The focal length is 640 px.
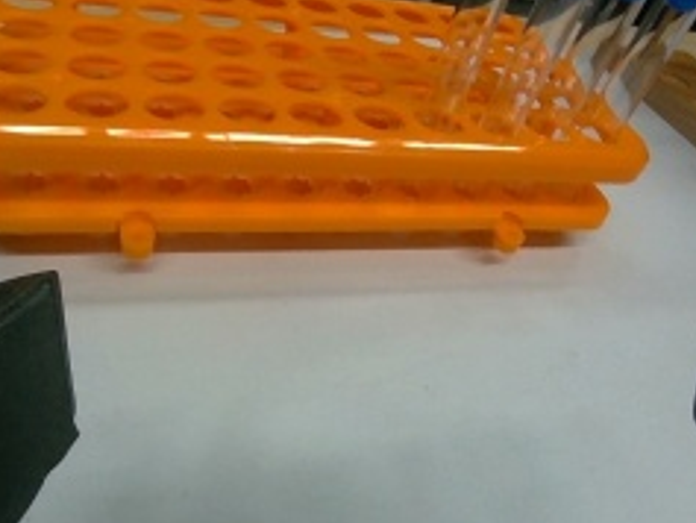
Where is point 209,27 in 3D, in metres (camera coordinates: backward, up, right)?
(-0.238, 0.087, -0.052)

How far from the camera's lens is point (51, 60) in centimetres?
19.8

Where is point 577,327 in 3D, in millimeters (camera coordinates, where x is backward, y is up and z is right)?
(-238, -24, 84)

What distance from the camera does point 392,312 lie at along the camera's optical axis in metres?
0.220

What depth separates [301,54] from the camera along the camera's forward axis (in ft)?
0.802

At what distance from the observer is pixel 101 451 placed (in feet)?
0.522

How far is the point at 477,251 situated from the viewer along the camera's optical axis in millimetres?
257

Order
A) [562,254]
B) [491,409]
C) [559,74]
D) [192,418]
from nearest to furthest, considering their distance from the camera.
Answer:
1. [192,418]
2. [491,409]
3. [559,74]
4. [562,254]

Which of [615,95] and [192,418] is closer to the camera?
[192,418]

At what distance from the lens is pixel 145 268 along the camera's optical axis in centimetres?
20.9

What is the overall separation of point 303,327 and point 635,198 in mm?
199

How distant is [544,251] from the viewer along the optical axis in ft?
0.880

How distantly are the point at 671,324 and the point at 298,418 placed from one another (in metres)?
0.158

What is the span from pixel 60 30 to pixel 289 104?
3.22 inches

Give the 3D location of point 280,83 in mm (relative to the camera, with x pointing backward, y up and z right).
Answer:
(-220, 61, -23)

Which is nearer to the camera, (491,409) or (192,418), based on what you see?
(192,418)

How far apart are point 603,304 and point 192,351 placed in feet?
0.521

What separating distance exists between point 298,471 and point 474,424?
58 mm

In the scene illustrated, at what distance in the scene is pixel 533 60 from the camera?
0.214m

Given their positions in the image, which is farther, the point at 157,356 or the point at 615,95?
the point at 615,95

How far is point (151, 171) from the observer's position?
189 millimetres

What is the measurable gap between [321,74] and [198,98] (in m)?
0.051

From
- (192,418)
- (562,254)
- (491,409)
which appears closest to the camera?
(192,418)
